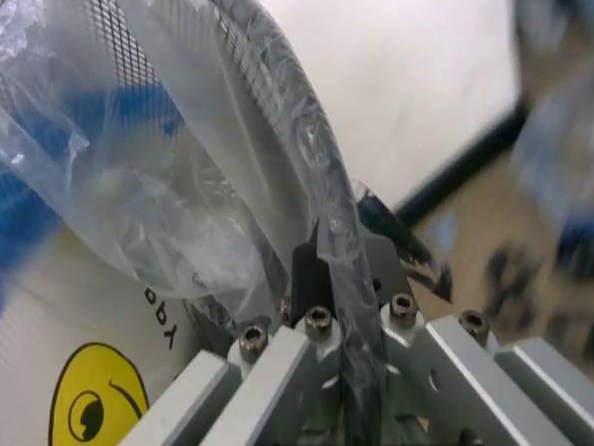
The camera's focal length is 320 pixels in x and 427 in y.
**Let me know the depth of pixel column 360, row 81. Use a full sentence.**
The estimated depth of pixel column 360, row 81 from the camera is 40.8 cm.

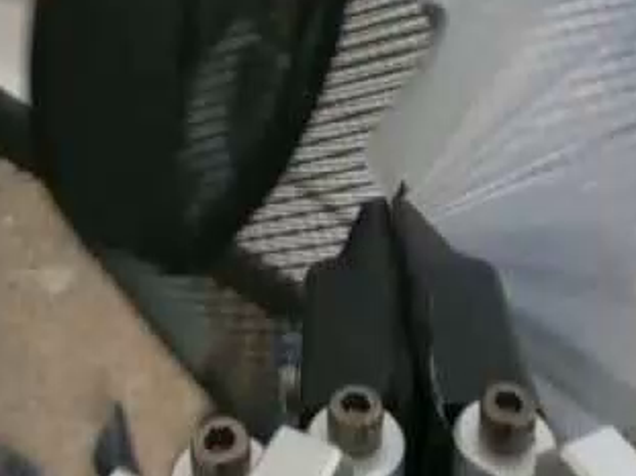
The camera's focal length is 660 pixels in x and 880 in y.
**Let me know the depth of pixel column 54, row 280. Use a full sentence.**
The estimated depth of pixel column 54, row 280 from the camera is 53.2 cm.

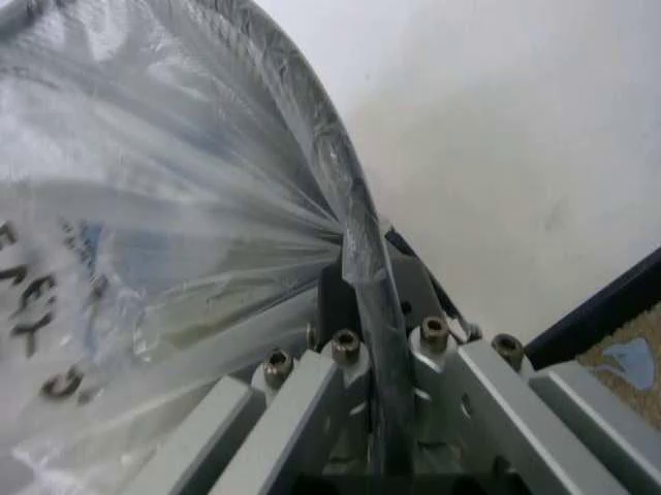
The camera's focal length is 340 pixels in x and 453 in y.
**Let me know the depth of pixel column 431, row 120. Use a full sentence.**
The estimated depth of pixel column 431, row 120 from the camera is 34.0 cm.

